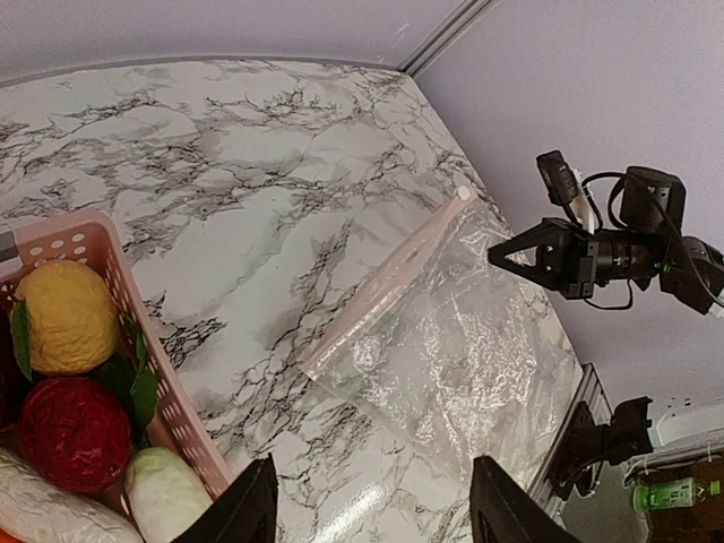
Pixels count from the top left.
Q1. Of the spot at pixel 334,326 and the spot at pixel 592,155, which has the smaller depth?
A1. The spot at pixel 334,326, by the look of it.

Q2. Taking depth into account, what's the distance between the spot at pixel 141,66 and the spot at pixel 191,201 in cm?
A2. Around 19.8 centimetres.

Q3. What's the camera depth reading for the spot at pixel 454,39 in cm?
A3. It's about 64.6 centimetres away.

Q4. Compute the norm of the vector from the spot at pixel 135,313 to the spot at pixel 334,326. (Unit: cm)
A4. Close to 20.4 centimetres.

Q5. Which one's further back, the spot at pixel 135,313 or the spot at pixel 499,354?
A5. Probably the spot at pixel 499,354.

